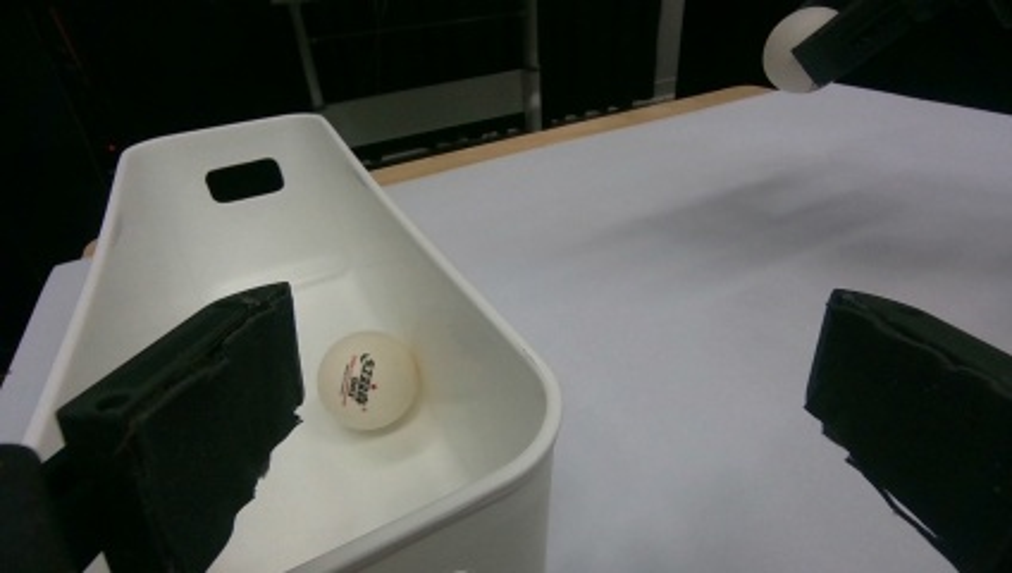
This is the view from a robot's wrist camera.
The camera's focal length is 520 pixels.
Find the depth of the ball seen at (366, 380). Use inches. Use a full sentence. The range from the camera to the ball seen at (366, 380) is 7.8 inches.
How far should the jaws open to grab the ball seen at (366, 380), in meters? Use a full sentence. The span of the ball seen at (366, 380) from edge to edge is 0.038 meters.
